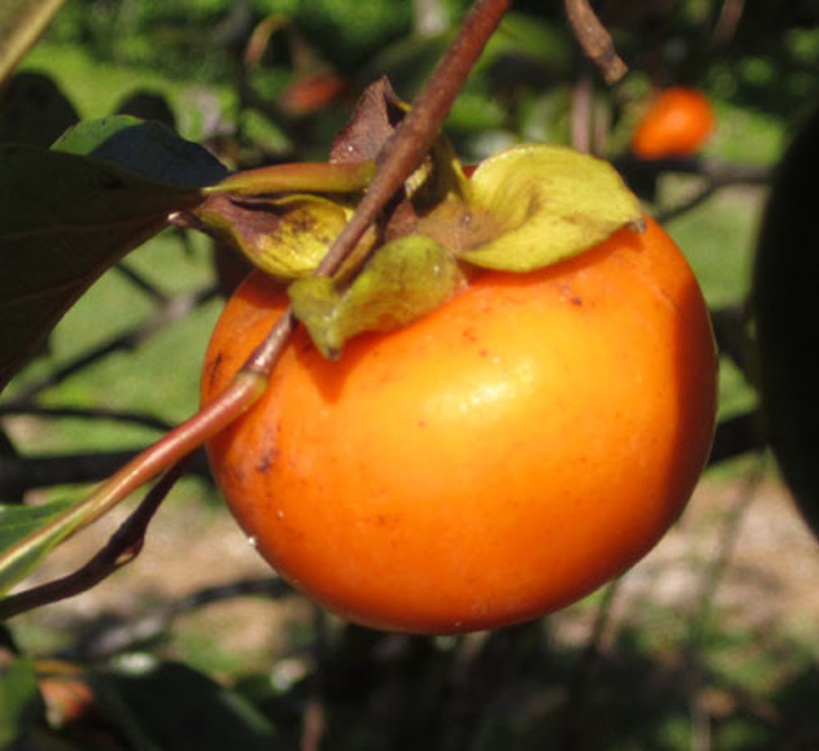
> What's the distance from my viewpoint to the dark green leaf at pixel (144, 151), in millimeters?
252 millimeters
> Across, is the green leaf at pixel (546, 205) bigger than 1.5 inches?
No
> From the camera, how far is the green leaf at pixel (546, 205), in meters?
0.256 meters
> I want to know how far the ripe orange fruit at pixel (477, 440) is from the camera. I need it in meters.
0.233 meters
